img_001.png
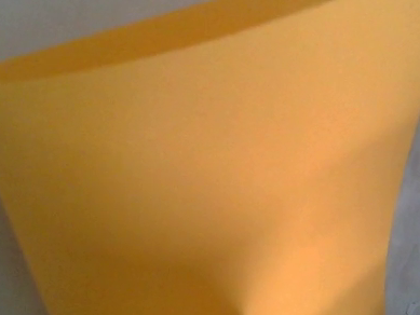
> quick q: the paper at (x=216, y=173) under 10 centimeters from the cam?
yes
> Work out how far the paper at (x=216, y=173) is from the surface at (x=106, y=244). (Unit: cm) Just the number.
2.6
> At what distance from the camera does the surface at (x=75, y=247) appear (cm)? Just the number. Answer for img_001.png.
6.8
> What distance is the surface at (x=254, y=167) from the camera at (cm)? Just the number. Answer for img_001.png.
9.2
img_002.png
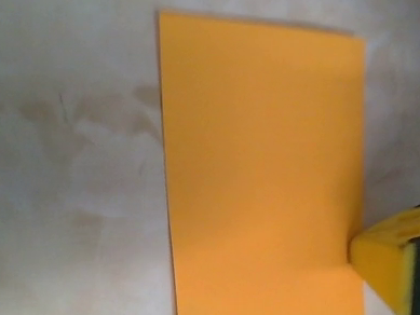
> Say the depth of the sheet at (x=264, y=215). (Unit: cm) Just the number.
17.1
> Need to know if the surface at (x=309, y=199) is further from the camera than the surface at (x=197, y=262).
yes
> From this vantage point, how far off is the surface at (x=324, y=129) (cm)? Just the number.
18.8
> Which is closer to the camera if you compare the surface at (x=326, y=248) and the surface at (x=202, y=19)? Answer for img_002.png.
surface at (x=202, y=19)
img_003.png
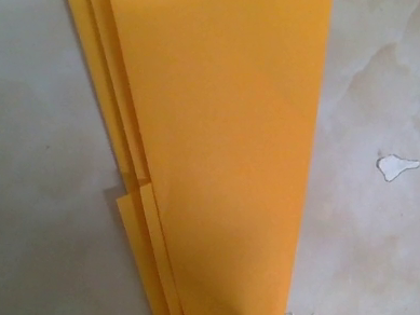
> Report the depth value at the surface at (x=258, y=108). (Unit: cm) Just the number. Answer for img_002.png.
17.2
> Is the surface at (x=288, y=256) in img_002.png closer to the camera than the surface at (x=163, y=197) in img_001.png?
no
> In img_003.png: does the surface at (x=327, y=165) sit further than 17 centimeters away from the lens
no
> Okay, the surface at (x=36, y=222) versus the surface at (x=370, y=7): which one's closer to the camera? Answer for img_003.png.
surface at (x=36, y=222)
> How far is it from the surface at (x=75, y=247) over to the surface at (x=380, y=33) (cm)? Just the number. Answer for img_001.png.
10.0
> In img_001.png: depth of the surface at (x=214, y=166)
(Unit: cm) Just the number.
8.4
